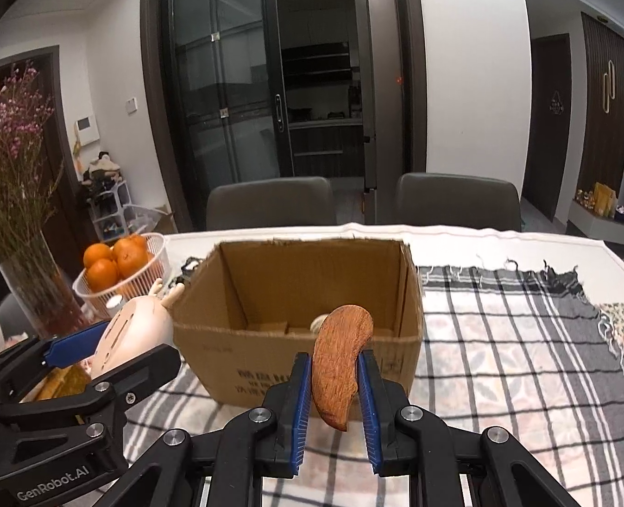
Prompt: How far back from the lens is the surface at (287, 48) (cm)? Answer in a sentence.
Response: The estimated depth of the surface at (287, 48) from the camera is 283.8 cm.

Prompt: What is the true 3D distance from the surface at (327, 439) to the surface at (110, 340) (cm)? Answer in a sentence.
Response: The actual distance between the surface at (327, 439) and the surface at (110, 340) is close to 24.1 cm.

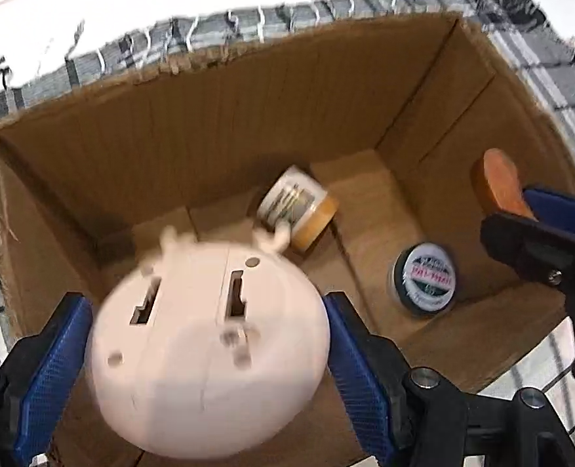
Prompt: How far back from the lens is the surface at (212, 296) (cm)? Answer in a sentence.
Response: The estimated depth of the surface at (212, 296) from the camera is 10.0 cm.

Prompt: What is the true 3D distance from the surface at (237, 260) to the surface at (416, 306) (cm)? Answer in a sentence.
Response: The actual distance between the surface at (237, 260) and the surface at (416, 306) is close to 17.7 cm.

